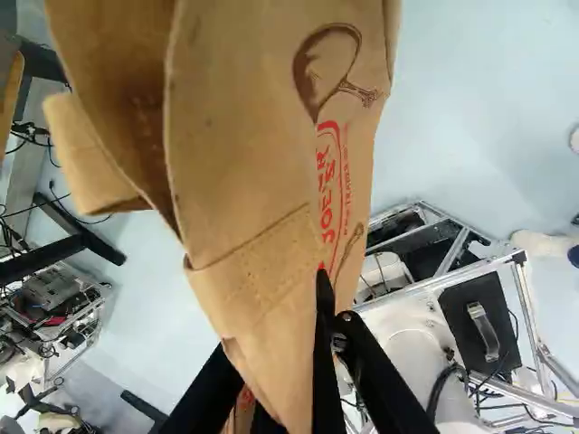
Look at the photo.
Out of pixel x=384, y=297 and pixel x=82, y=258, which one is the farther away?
Pixel x=82, y=258.
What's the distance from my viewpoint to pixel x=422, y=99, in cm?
82.0 centimetres.
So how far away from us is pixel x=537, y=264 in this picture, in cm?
99.8 centimetres.
